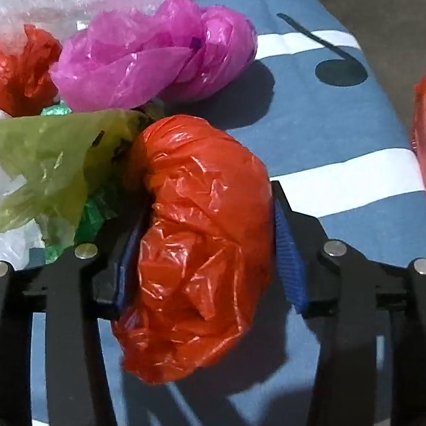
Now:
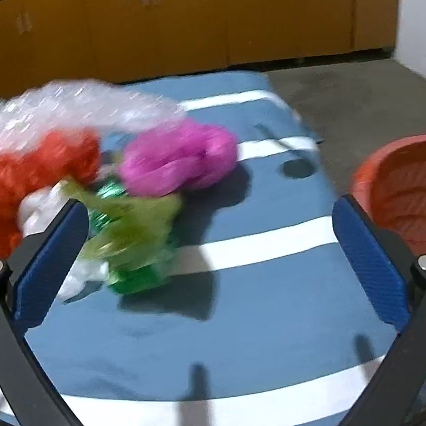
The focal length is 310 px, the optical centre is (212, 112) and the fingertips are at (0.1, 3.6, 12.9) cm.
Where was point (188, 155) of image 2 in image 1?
[172, 43]
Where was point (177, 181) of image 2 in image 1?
[152, 83]
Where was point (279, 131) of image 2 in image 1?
[310, 23]
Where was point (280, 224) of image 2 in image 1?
[322, 159]
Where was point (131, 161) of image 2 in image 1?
[72, 53]
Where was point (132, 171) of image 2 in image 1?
[71, 67]
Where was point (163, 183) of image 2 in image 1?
[126, 86]
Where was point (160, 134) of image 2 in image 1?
[126, 12]
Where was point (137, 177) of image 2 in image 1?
[79, 76]
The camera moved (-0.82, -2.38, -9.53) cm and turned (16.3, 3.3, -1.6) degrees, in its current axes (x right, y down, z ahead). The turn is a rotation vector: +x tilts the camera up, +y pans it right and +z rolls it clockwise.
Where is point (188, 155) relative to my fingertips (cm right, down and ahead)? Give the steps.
Match in image 1: (172, 43)
Lens distortion: small
With the camera's turn undone = (172, 43) rotated by (-16.3, -3.3, 1.6) degrees = (155, 131)
Shift in x = 155 - 188 = -33 px
Pixels from centre = 155 - 212 = -57 px
Depth = (focal length * move right - pixels from centre * move ahead) / shift = (310 * (-0.82) - (-57) * (-9.53)) / (-33) = (-254.2 - 543.21) / (-33) = -797.41 / (-33) = 24.2 cm
Right of the camera = (x - centre x) * depth / focal length = (188 - 212) * 24.2 / 310 = -1.9 cm
Down from the camera = (y - centre y) * depth / focal length = (155 - 112) * 24.2 / 310 = 3.4 cm
Offset = (right, down, depth) - fingertips = (-1.9, 3.4, 24.2) - (0.1, 3.6, 12.9) = (-2.0, -0.2, 11.3) cm
Between the fingers? no
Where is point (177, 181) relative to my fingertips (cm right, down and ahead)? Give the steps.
Match in image 1: (152, 83)
Lens distortion: small
With the camera's turn undone = (152, 83) rotated by (-16.3, -3.3, 1.6) degrees = (132, 170)
Shift in x = 132 - 177 = -45 px
Pixels from centre = 132 - 212 = -80 px
Depth = (focal length * move right - pixels from centre * move ahead) / shift = (310 * (-0.82) - (-80) * (-9.53)) / (-45) = (-254.2 - 762.4) / (-45) = -1016.6 / (-45) = 22.6 cm
Right of the camera = (x - centre x) * depth / focal length = (177 - 212) * 22.6 / 310 = -2.6 cm
Down from the camera = (y - centre y) * depth / focal length = (181 - 112) * 22.6 / 310 = 5.0 cm
Offset = (right, down, depth) - fingertips = (-2.6, 5.0, 22.6) - (0.1, 3.6, 12.9) = (-2.7, 1.4, 9.7) cm
Between the fingers? no
